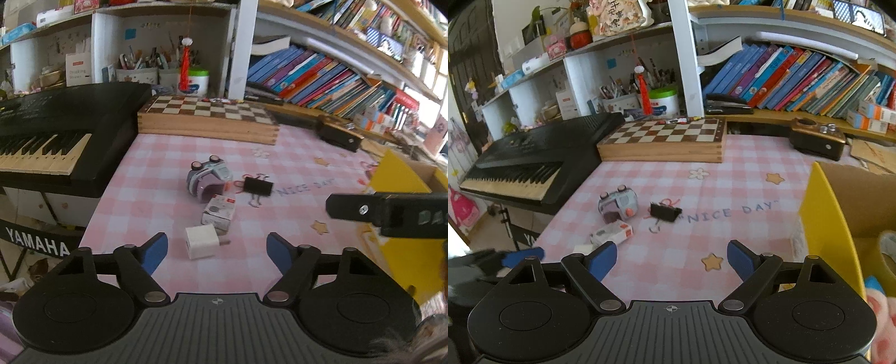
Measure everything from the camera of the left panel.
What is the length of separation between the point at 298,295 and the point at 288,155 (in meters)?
0.37

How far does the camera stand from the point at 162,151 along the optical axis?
13.86 inches

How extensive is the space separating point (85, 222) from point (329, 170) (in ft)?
3.36

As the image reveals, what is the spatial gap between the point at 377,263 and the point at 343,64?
60.4 cm

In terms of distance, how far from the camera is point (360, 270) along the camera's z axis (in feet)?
0.23

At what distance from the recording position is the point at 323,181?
1.133 ft

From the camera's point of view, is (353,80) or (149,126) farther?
(353,80)

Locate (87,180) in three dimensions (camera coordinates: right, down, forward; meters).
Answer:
(-0.186, -0.009, 0.262)

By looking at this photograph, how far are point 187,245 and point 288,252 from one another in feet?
0.41

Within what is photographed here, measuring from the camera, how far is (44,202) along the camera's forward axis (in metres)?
0.74

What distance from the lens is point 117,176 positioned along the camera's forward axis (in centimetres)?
28.7

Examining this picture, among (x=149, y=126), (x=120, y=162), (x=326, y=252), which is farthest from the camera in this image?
(x=149, y=126)

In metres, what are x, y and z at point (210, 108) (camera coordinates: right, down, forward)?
(-0.014, -0.162, 0.418)

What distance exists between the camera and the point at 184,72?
0.46 meters

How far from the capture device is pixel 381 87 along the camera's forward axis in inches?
21.00

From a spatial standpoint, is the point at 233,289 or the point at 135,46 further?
the point at 135,46

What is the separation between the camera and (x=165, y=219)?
0.24 metres

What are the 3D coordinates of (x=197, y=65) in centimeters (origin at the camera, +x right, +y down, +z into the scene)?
(-6.3, -39.4, 60.1)

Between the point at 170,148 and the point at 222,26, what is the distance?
1.782 ft

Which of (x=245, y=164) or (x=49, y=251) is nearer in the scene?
(x=245, y=164)

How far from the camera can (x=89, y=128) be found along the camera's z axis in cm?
33.7

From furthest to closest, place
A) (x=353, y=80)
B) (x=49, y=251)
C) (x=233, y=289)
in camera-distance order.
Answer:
(x=49, y=251) → (x=353, y=80) → (x=233, y=289)

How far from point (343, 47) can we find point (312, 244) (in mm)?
693
